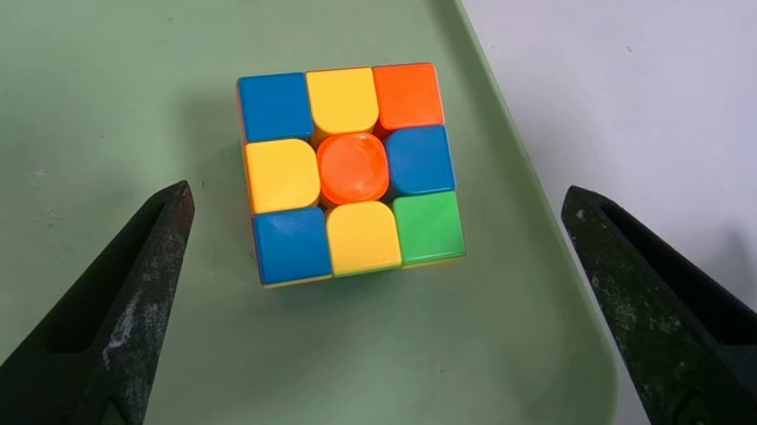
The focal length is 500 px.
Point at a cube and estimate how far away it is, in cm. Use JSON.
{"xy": [350, 173], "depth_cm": 13.2}
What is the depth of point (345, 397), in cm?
17.9
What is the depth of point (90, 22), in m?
0.180
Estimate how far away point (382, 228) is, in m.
0.131
